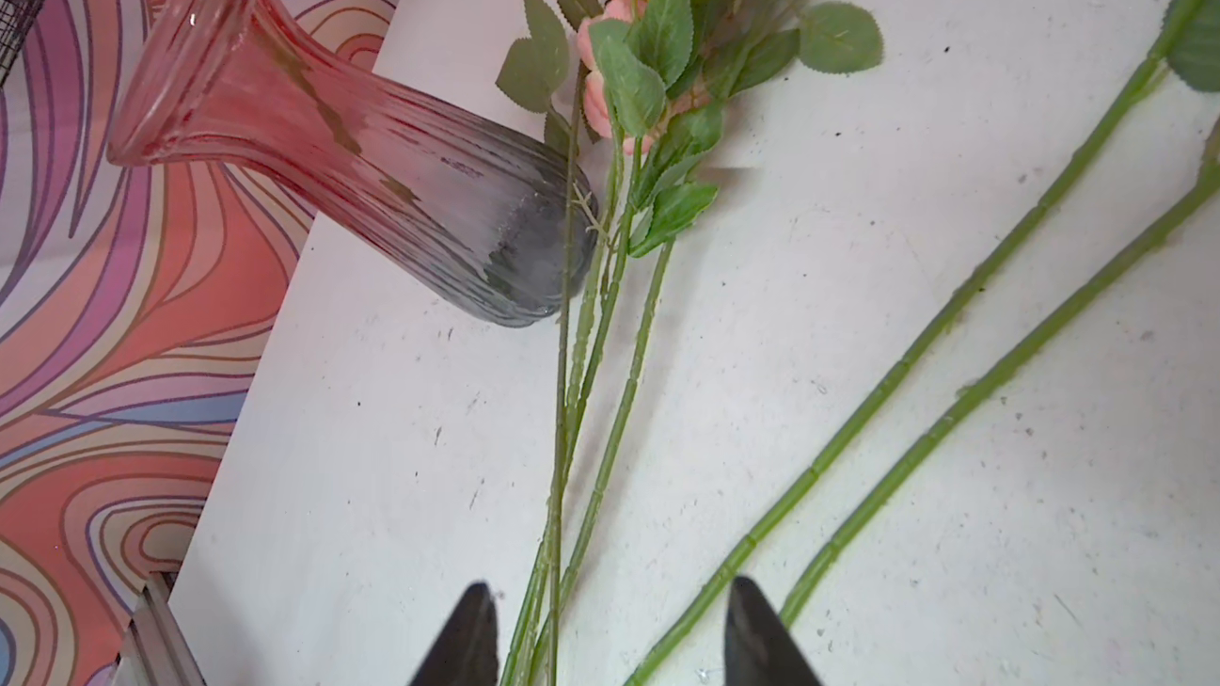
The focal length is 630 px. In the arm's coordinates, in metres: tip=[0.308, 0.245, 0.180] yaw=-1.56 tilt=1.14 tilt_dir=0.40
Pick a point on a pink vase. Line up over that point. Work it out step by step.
Pink vase: pixel (436, 182)
Spot straight below the gripper: (919, 628)
Error right in the picture ≈ -0.140 m
Error up in the picture ≈ 0.174 m
Picture right, in the arm's axes = (cos(yaw), sin(yaw)) = (cos(-1.56), sin(-1.56)) = (0.011, -1.000)
Picture up, in the arm's axes = (-sin(yaw), cos(yaw)) = (1.000, 0.011)
Move = error right × picture right + error up × picture up = -0.140 × (0.011, -1.000) + 0.174 × (1.000, 0.011) = (0.172, 0.142) m
New position = tip + move = (0.308, 0.245) + (0.172, 0.142) = (0.480, 0.387) m
Length of the move = √(0.172² + 0.142²) = 0.223 m
Lined up to begin with (within 0.02 m)? 0.223 ≥ 0.02, so no
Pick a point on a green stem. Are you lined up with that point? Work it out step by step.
Green stem: pixel (1107, 272)
Spot straight below the gripper: (919, 628)
Error right in the picture ≈ 0.083 m
Error up in the picture ≈ 0.091 m
Picture right, in the arm's axes = (cos(yaw), sin(yaw)) = (cos(-1.56), sin(-1.56)) = (0.011, -1.000)
Picture up, in the arm's axes = (-sin(yaw), cos(yaw)) = (1.000, 0.011)
Move = error right × picture right + error up × picture up = 0.083 × (0.011, -1.000) + 0.091 × (1.000, 0.011) = (0.092, -0.082) m
New position = tip + move = (0.308, 0.245) + (0.092, -0.082) = (0.400, 0.163) m
Length of the move = √(0.092² + (-0.082)²) = 0.123 m
Lined up (within 0.02 m)? 0.123 ≥ 0.02, so no
